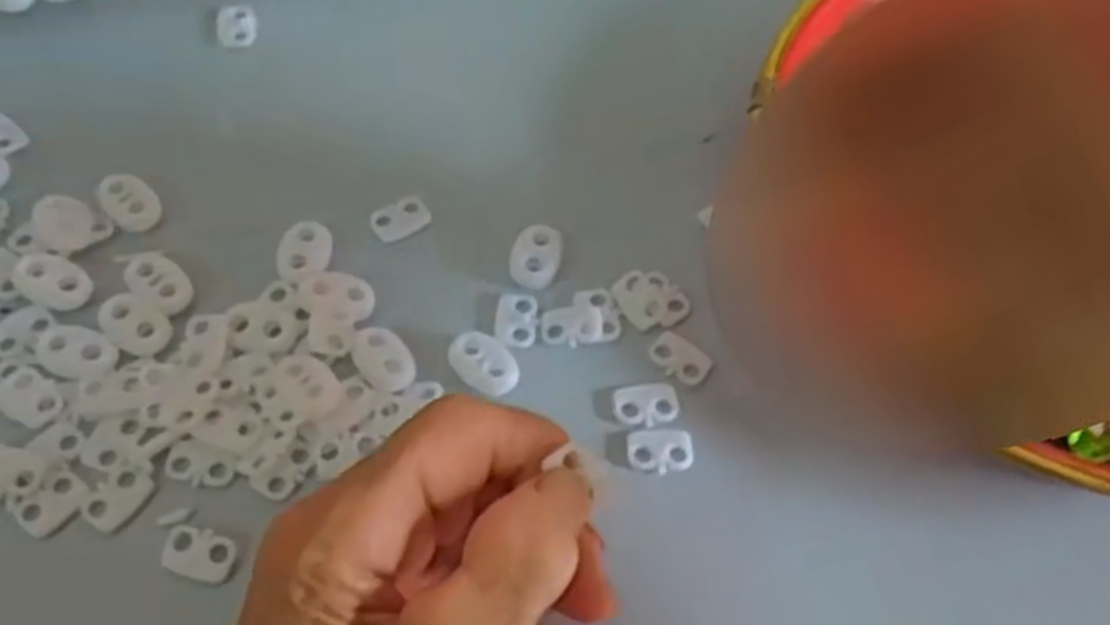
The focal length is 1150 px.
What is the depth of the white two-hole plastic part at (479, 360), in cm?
32.9
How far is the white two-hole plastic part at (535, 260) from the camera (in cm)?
35.0
